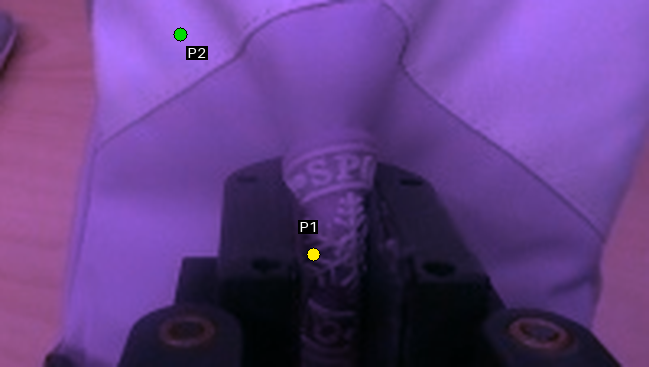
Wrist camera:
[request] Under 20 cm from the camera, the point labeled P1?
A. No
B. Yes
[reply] B.
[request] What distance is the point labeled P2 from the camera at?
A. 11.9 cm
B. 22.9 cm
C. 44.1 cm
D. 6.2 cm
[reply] A.
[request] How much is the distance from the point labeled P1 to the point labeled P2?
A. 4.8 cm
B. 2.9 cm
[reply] A.
